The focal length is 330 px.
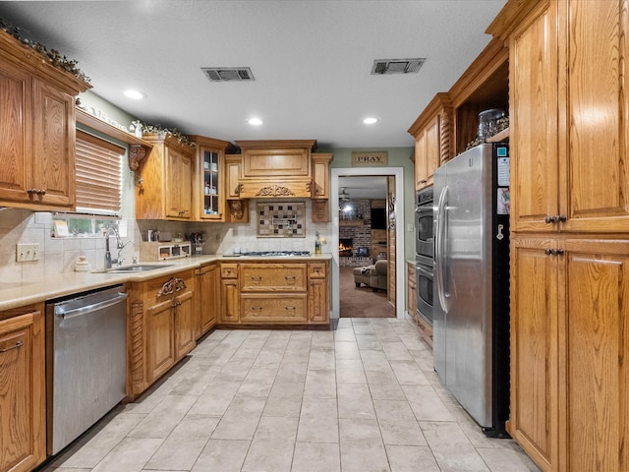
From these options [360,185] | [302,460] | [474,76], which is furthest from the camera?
[360,185]

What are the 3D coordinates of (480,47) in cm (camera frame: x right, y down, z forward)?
(113, -129, 226)

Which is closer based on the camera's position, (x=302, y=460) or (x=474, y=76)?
(x=302, y=460)

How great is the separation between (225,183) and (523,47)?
3555 mm

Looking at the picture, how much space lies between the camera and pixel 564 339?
53.1 inches

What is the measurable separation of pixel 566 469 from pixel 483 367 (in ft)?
1.93

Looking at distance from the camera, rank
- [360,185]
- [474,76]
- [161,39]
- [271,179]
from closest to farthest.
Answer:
[161,39]
[474,76]
[271,179]
[360,185]

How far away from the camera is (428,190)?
3180 mm

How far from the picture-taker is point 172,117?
137 inches

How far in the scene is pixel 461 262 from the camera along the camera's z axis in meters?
2.10

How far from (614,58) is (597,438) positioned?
1.32m

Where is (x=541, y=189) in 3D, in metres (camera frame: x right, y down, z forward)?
(1.03, -0.21, 1.50)

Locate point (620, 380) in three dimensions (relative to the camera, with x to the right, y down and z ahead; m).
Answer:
(1.02, 0.48, 1.10)

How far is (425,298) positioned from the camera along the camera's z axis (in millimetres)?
3312

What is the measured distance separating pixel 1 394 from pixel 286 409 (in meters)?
1.49

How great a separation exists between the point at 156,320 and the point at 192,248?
2111mm

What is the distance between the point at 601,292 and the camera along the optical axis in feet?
3.83

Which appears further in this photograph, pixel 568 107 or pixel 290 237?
pixel 290 237

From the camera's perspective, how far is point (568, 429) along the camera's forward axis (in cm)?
133

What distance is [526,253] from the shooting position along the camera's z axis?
1628mm

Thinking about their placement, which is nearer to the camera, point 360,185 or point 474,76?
point 474,76

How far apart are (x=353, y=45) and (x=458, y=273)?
165cm

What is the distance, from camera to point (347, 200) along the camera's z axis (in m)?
11.5
